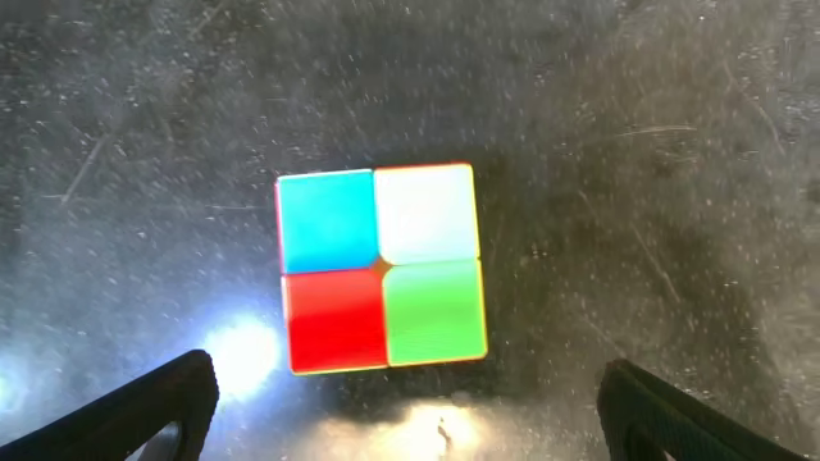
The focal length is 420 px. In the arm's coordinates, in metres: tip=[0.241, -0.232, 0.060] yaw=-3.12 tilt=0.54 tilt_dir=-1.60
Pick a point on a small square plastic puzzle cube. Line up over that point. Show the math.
Small square plastic puzzle cube: pixel (382, 266)
Going straight down, the gripper lands at: (408, 357)
Gap right in the image ~ -0.007 m
Gap up in the image ~ 0.022 m
Image right, in the arm's axes = (cos(yaw), sin(yaw)) = (cos(-3.12), sin(-3.12)) = (-1.000, -0.022)
Image up, in the arm's axes = (-sin(yaw), cos(yaw)) = (0.022, -1.000)
Move = gap right * image right + gap up * image up = -0.007 * (-1.000, -0.022) + 0.022 * (0.022, -1.000) = (0.007, -0.022) m
Goal = tip + move = (0.241, -0.232) + (0.007, -0.022) = (0.248, -0.254) m
Distance to move = sqrt(0.007**2 + (-0.022)**2) = 0.023 m
Lined up before moving (within 0.02 m)? 0.023 >= 0.02, so no
